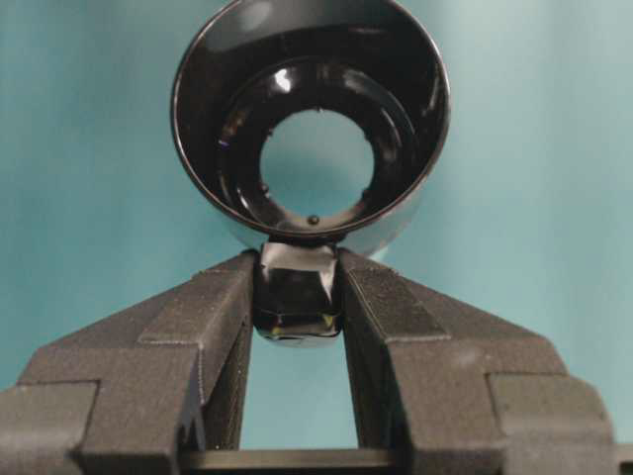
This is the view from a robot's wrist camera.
> quick q: pixel (446, 30) under 50 cm from the cam? Reply YES or NO.
YES.
> which of pixel (433, 327) and pixel (337, 366) does the camera see from farther away
pixel (337, 366)
> Give me the depth of pixel (578, 119). (in cm)
24.8
> Could you check if pixel (514, 267) is closer to the camera than 30 cm? Reply YES or NO.
YES.
> How far does the camera sit from pixel (30, 299), in cm?
24.0
> the depth at pixel (173, 47), in cm?
25.9
